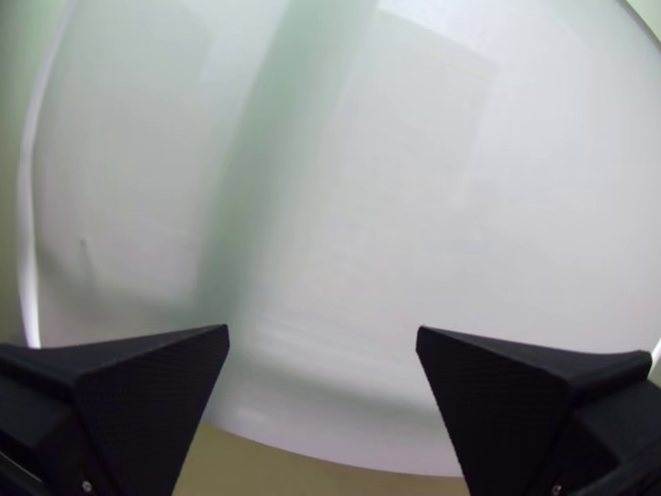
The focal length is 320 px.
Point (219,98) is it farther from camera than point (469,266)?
No
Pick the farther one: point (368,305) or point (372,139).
Point (368,305)
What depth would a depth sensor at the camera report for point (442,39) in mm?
403 millimetres
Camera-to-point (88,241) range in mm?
483 millimetres
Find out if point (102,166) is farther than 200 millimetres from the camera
Yes
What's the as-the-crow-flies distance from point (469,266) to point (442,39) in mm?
388 millimetres
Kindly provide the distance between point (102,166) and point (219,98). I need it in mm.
250 millimetres
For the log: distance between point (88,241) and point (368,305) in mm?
547 millimetres
